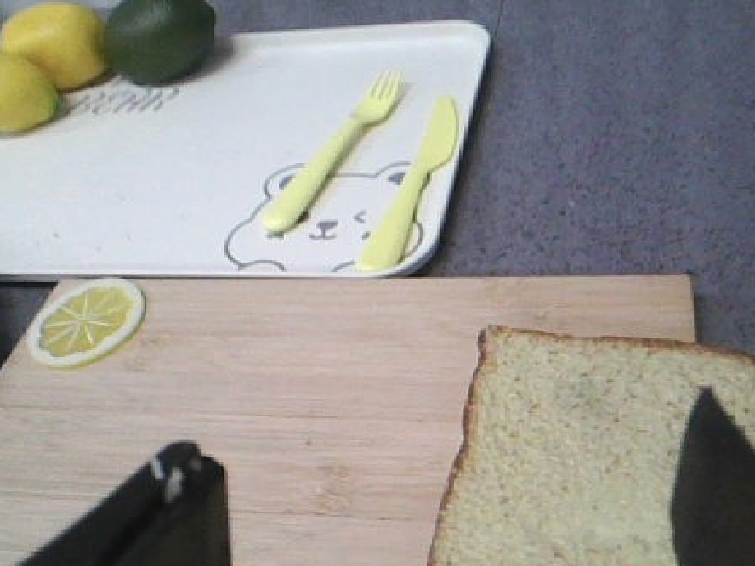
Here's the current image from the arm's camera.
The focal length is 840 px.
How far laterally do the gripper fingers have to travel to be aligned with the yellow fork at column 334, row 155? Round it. Left 6 cm
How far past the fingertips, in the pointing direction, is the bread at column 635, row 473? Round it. 16 cm
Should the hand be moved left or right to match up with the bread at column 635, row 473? Right
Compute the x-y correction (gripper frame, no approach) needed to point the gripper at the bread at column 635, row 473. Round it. Right 7 cm and down 10 cm
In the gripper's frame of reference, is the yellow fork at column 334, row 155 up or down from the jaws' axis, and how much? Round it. Down 4 cm
